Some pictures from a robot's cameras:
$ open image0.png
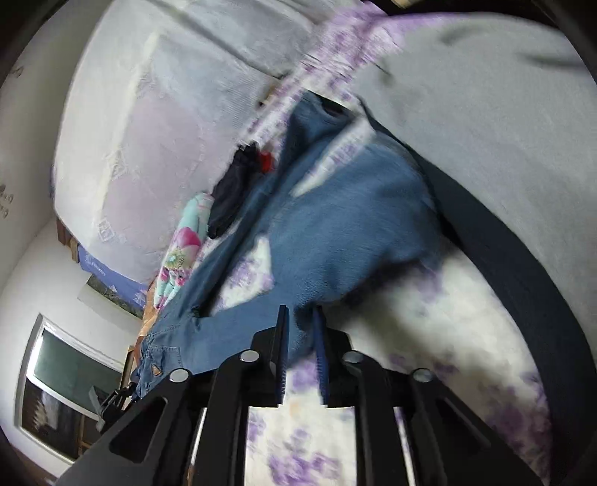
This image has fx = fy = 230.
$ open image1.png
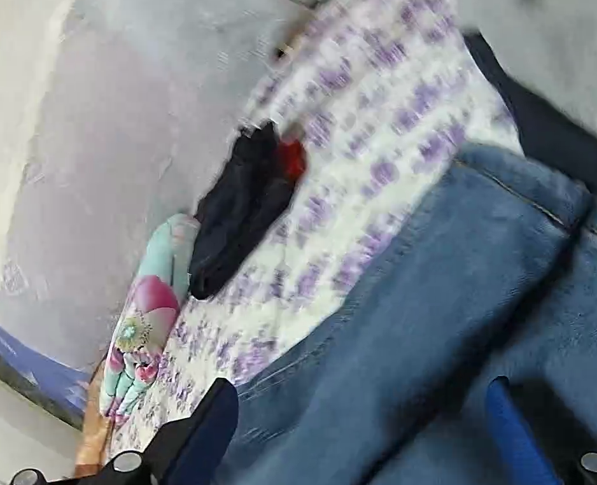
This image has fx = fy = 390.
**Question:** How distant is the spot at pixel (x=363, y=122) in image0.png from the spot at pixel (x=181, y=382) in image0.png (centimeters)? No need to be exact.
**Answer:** 36

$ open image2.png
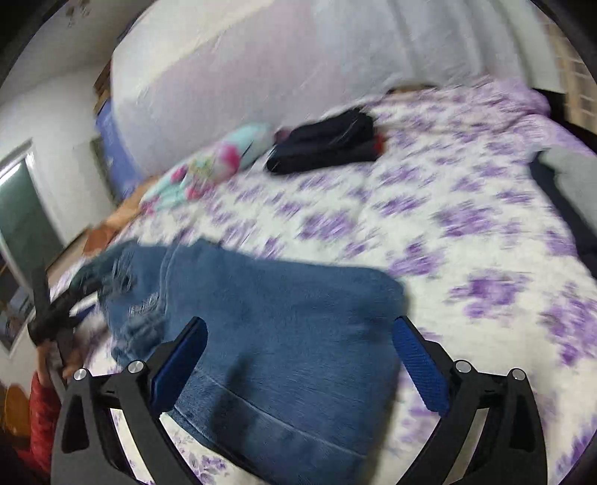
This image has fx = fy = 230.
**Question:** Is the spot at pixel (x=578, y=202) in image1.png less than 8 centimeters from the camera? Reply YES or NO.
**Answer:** NO

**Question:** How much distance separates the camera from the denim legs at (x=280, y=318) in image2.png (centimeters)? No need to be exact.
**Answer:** 14

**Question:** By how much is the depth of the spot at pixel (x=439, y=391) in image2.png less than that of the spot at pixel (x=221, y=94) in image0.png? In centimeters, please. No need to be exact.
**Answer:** 56

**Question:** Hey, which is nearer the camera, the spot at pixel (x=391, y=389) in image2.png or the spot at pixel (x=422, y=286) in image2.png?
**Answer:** spot at pixel (x=391, y=389) in image2.png

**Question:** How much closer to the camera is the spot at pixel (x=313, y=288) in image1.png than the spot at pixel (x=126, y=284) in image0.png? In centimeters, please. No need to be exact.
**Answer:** 110

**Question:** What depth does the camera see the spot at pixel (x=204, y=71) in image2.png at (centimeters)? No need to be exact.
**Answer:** 68

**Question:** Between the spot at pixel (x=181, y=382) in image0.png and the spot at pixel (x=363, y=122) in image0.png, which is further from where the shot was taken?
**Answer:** spot at pixel (x=363, y=122) in image0.png

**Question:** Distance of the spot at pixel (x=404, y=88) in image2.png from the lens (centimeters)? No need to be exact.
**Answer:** 53

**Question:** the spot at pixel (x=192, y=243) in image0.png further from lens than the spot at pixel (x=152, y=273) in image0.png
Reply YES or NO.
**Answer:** NO

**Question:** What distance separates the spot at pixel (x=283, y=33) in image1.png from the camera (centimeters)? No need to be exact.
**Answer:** 70

